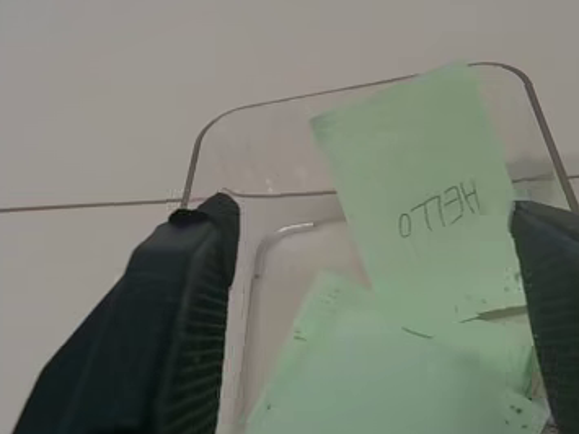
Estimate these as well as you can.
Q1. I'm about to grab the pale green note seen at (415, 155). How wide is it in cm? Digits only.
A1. 5.0

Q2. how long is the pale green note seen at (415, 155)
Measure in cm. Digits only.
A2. 7.2

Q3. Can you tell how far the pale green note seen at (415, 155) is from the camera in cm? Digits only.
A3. 19.5

